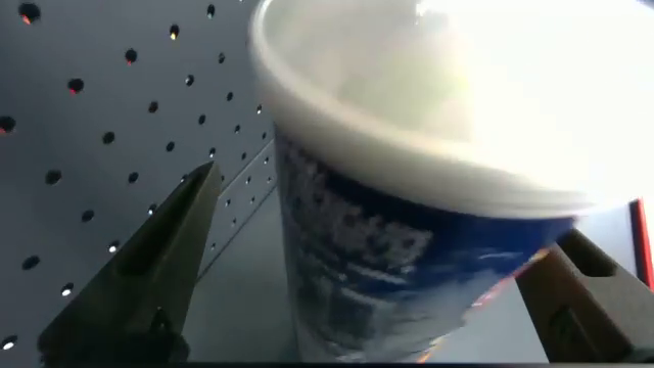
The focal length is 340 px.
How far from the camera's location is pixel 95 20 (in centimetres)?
12.8

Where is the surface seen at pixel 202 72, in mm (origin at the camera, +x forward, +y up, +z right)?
(185, 66, -69)

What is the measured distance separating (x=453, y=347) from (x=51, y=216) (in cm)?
23.1

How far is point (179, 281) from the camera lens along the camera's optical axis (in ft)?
0.29

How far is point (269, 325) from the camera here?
226 millimetres

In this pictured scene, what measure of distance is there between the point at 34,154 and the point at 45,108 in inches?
0.71

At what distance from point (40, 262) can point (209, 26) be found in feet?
0.45

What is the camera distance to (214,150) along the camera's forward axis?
216 mm

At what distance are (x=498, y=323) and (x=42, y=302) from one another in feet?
0.85

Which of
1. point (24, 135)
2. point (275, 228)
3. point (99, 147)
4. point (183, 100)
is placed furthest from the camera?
point (275, 228)

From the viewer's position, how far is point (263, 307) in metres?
0.23

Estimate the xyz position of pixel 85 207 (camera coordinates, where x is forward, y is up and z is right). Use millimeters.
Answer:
(150, -8, -109)

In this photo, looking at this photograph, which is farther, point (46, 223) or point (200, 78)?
point (200, 78)

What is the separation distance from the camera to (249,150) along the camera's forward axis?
251 millimetres

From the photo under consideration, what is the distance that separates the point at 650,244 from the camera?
0.27 meters

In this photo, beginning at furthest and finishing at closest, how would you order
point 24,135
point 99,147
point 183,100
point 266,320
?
point 266,320, point 183,100, point 99,147, point 24,135

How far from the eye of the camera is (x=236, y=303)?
236mm

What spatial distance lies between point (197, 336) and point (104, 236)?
0.318 ft

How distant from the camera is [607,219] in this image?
28.0 centimetres

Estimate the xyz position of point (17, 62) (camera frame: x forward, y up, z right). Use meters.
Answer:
(0.111, 0.043, -0.103)

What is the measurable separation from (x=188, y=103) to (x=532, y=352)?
260 mm

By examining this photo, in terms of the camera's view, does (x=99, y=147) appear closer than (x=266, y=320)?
Yes
